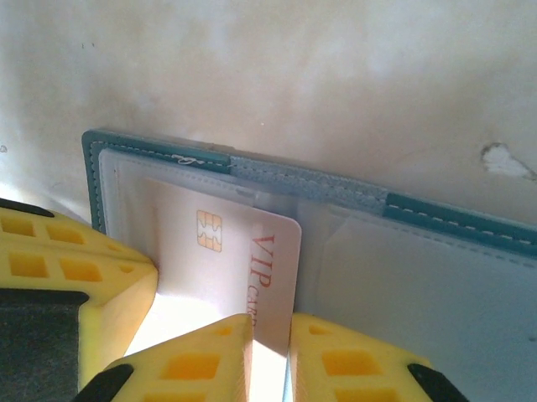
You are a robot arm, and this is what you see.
Query: Would the gripper come within 3 centimeters of the white credit card at [226, 261] if it went straight ahead? (yes/no)
Result: Yes
Query: Is the card holder at [431, 278] right of the claw? (yes/no)
Result: Yes
Query: gripper needs to close in on the card holder at [431, 278] — up or down in the frame?
Result: up
